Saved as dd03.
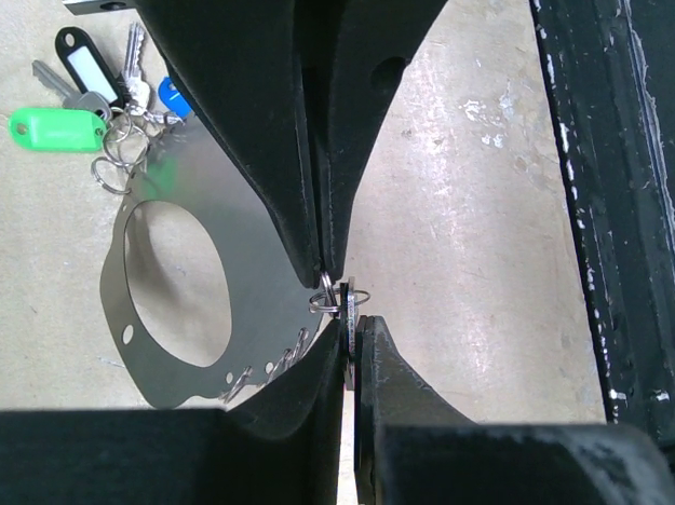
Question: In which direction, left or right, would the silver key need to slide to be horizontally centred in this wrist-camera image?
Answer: Right.

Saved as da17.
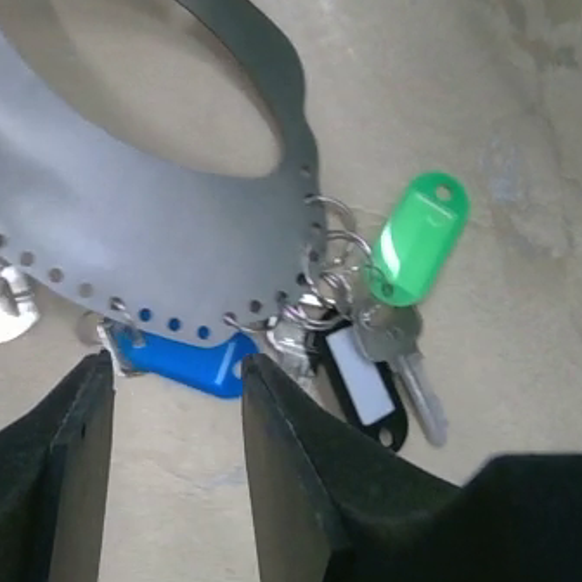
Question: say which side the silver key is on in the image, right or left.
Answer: Right.

